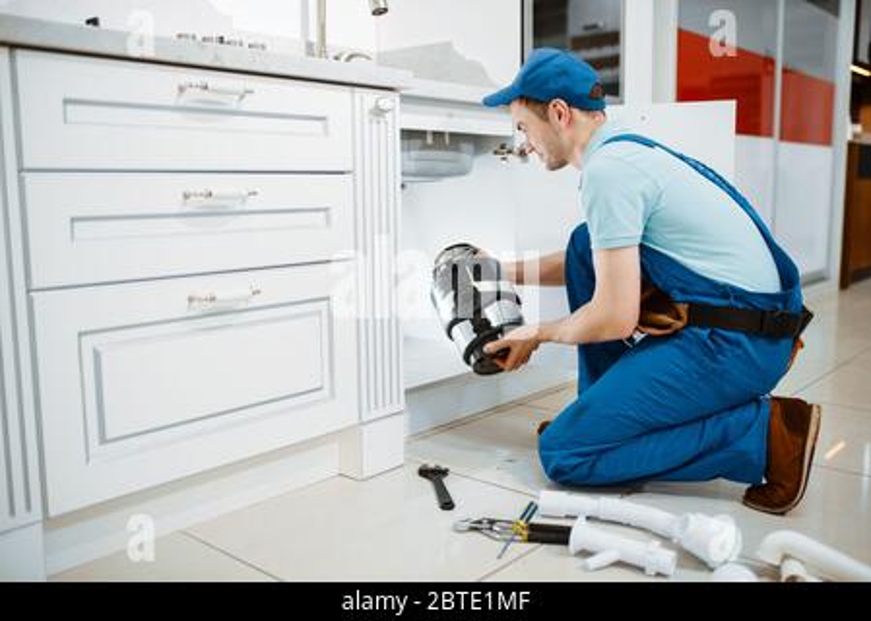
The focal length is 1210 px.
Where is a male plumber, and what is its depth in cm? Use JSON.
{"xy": [658, 309], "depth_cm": 265.2}
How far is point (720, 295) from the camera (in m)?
2.560
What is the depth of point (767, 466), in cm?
259.5
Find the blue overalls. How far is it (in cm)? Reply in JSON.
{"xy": [672, 379], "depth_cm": 258.8}
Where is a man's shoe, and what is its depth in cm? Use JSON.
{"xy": [786, 457], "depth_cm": 257.3}
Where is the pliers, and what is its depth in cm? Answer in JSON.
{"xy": [516, 530], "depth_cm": 240.9}
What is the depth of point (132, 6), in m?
2.831
